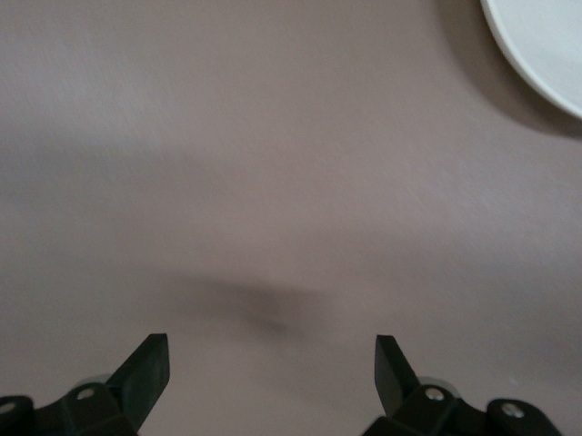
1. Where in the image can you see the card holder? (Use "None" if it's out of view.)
None
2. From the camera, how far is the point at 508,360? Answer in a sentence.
The point at 508,360 appears at a camera distance of 21.6 centimeters.
